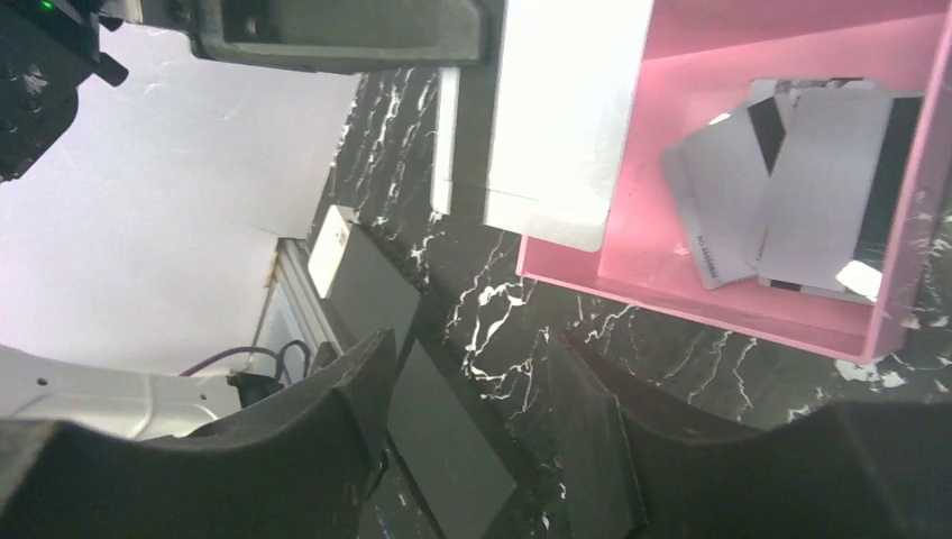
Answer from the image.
Can you confirm the pink holder at 722,42 lies to the right of the end effector? Reply YES or NO. YES.
how much further forward from fingertips to the pink holder at 722,42 Approximately 0.185 meters.
